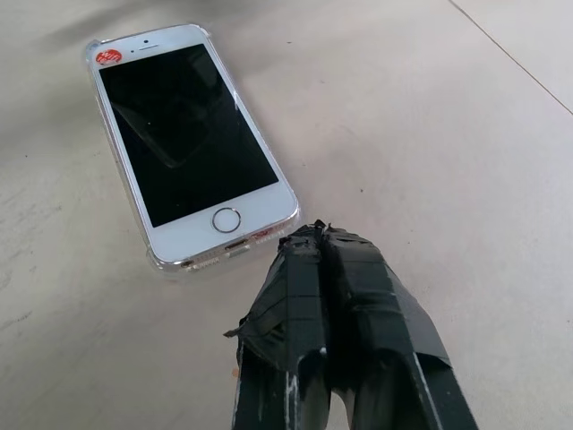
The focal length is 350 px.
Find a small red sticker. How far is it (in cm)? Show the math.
Pixel: (106, 57)
Opposite edges: (96, 59), (121, 54)
Size in the image = sqrt((121 - 96)^2 + (59 - 54)^2) = 25 px
True size: about 1.2 cm
Depth = focal length * true size / size in the image = 350 * 1.2 / 25 = 16.8 cm
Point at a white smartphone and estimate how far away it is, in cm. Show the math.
Pixel: (209, 190)
Opposite edges: (118, 166), (249, 114)
Size in the image = sqrt((249 - 118)^2 + (166 - 114)^2) = 141 px
True size: about 5.9 cm
Depth = focal length * true size / size in the image = 350 * 5.9 / 141 = 14.6 cm
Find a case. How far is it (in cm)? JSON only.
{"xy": [242, 245], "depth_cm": 13.7}
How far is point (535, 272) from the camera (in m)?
0.140
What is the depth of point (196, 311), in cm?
12.8
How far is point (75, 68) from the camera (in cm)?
17.0
